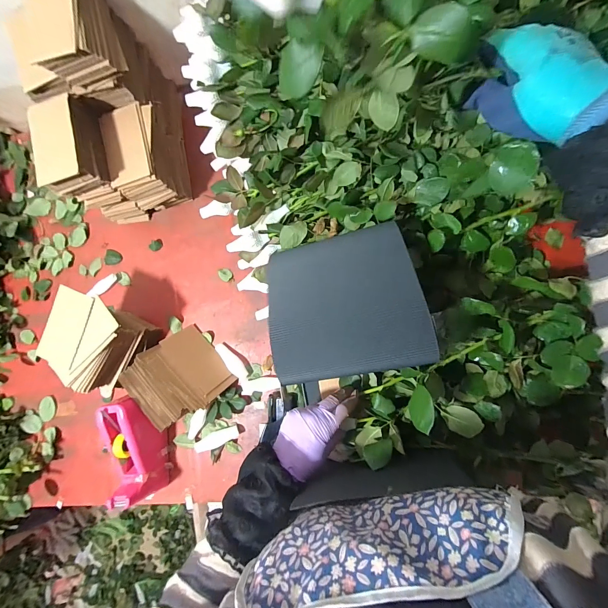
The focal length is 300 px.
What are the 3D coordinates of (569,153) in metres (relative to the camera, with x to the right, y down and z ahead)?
(0.223, -0.126, 0.249)

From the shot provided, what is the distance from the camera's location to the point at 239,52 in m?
0.484

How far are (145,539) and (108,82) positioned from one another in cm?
179.6

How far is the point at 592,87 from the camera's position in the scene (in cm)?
23.9

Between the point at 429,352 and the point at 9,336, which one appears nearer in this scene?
the point at 429,352

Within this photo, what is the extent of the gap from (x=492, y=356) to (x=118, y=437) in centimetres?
65.2

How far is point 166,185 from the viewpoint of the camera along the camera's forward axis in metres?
0.564

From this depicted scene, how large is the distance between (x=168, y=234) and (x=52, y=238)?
1.016 ft

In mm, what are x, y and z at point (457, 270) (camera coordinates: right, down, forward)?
(277, -61, 535)

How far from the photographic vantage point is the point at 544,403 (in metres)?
0.447

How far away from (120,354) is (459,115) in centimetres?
64.6

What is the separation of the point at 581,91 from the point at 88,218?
85.7cm

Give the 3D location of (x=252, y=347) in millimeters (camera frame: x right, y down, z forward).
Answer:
(-107, 89, 614)

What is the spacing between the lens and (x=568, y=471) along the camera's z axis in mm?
447

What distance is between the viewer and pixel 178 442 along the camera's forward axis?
24.31 inches

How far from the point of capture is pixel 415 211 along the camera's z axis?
1.708 ft

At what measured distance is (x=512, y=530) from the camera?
0.724 feet

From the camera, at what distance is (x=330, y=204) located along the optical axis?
52.6 centimetres

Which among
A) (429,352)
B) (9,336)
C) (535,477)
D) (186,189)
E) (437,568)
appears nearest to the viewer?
(437,568)

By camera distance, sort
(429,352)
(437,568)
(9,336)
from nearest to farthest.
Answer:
(437,568) < (429,352) < (9,336)

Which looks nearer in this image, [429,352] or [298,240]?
[429,352]

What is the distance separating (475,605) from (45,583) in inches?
85.76

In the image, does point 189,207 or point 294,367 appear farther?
point 189,207
